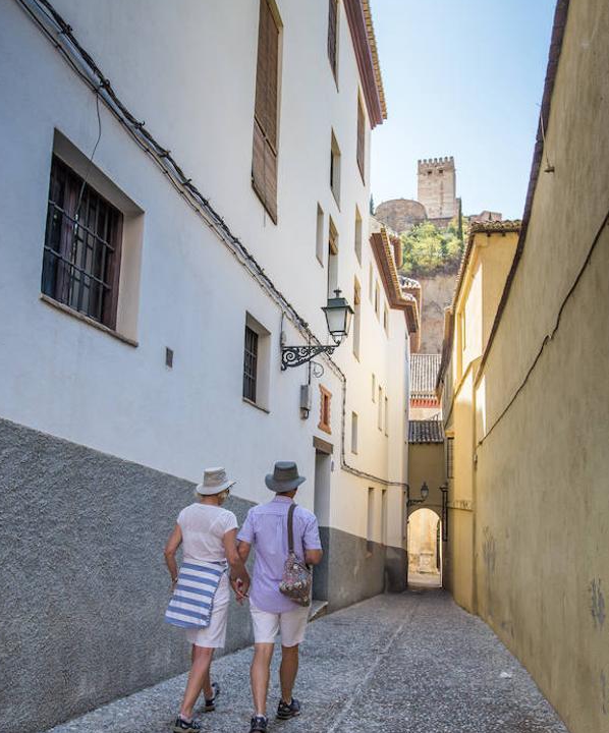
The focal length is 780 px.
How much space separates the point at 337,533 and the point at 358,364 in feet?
15.4

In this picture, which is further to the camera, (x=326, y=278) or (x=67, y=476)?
(x=326, y=278)

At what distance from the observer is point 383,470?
72.0ft

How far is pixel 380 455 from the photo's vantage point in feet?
70.1

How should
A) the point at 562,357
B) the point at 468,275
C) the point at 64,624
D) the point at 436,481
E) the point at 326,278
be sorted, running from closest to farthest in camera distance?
the point at 64,624, the point at 562,357, the point at 326,278, the point at 468,275, the point at 436,481

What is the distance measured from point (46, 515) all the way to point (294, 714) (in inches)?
86.3

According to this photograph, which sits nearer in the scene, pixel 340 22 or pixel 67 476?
pixel 67 476

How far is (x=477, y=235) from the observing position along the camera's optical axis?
15019 millimetres

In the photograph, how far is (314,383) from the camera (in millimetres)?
12421

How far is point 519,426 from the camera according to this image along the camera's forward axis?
8243mm

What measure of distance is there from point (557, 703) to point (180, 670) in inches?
116

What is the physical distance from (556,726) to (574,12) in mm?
4821

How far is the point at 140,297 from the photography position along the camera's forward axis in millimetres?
5954

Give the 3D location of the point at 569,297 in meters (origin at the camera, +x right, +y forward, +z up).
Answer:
(1.80, 5.29, 0.47)

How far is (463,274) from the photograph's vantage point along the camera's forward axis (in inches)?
687

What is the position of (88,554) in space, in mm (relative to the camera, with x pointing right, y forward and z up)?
(-1373, 4940, -1193)

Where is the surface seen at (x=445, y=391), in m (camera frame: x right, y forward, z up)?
(4.67, 25.77, -0.83)

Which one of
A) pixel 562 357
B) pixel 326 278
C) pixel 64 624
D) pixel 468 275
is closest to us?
pixel 64 624

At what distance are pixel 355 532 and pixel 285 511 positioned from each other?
11.4m

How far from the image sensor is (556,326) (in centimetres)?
580

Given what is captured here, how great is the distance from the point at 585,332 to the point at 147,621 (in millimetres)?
3708

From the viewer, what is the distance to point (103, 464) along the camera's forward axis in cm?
520
